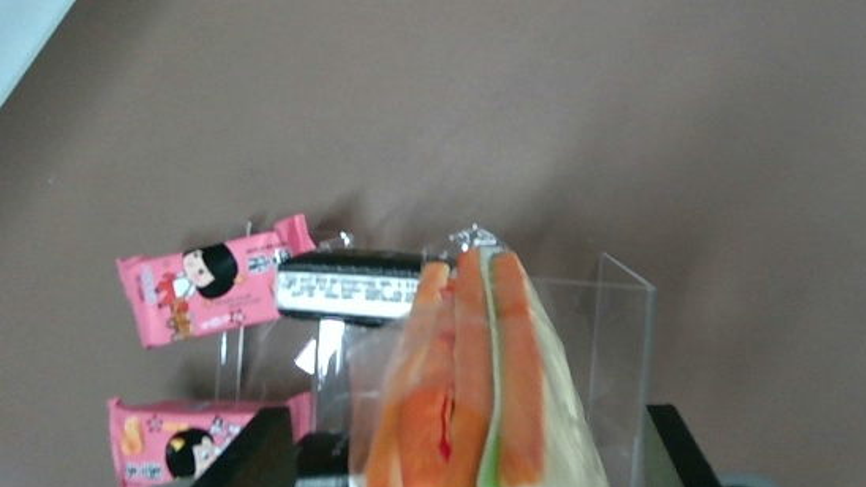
How far away from the viewer does the sandwich located at [476, 408] sit?
Estimated at 16.0 centimetres.
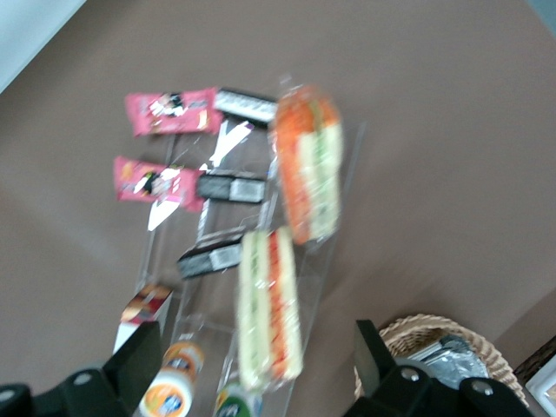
How far away from the viewer does the sandwich located at [306, 169] sit?
Estimated at 27.1 centimetres.
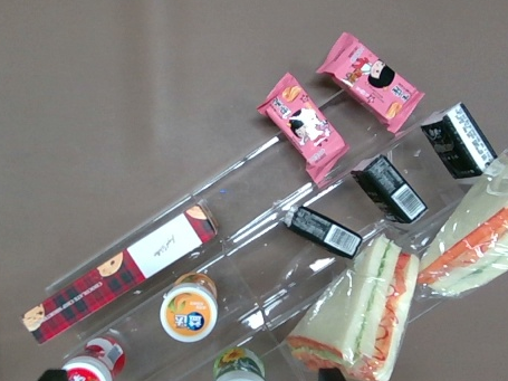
How far away from the viewer does the sandwich located at [499, 231] sit?
Estimated at 35.4 centimetres.
